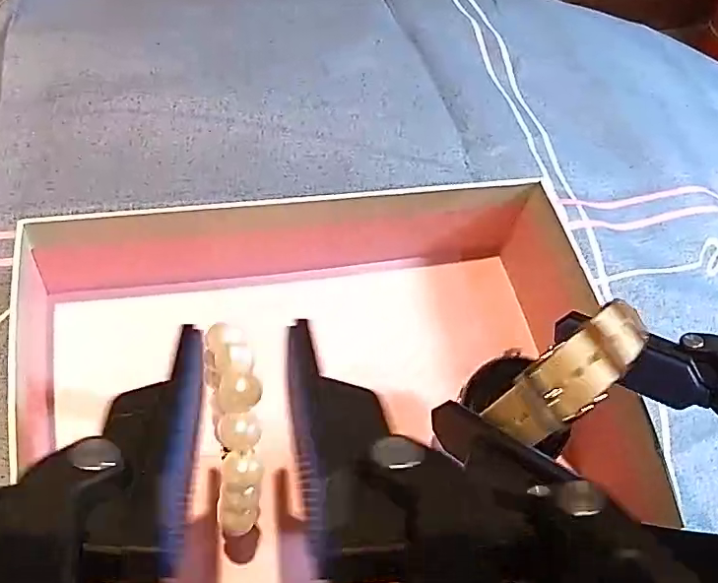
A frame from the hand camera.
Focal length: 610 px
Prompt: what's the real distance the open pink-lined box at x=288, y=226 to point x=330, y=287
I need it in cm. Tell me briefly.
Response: The distance of the open pink-lined box at x=288, y=226 from point x=330, y=287 is about 4.1 centimeters.

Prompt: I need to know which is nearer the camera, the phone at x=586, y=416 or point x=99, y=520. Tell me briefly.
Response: No phone in view, so I can't say.

